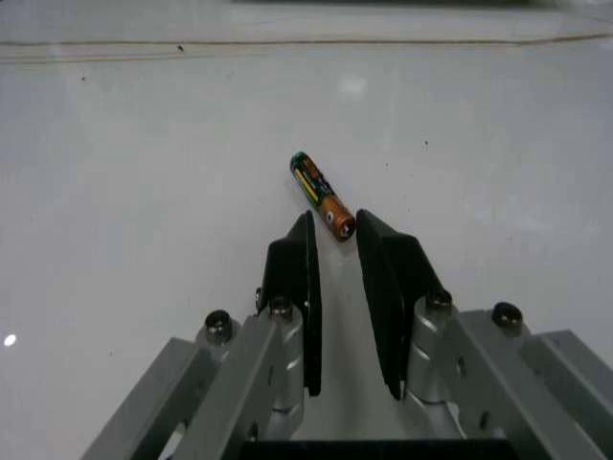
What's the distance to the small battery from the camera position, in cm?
approx. 13.1 cm

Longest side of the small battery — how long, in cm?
approx. 4.3 cm

